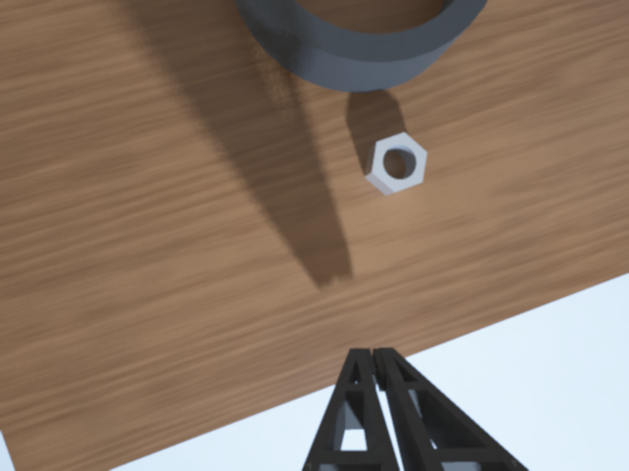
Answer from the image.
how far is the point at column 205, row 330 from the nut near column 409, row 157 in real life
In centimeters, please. 9.9
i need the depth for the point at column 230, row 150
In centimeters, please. 13.1
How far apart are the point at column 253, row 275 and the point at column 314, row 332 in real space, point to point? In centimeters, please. 3.2
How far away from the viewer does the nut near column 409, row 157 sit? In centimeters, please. 13.4
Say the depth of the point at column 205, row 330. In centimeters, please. 13.0
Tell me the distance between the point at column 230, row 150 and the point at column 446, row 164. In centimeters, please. 8.4
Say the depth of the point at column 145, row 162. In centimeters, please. 12.7
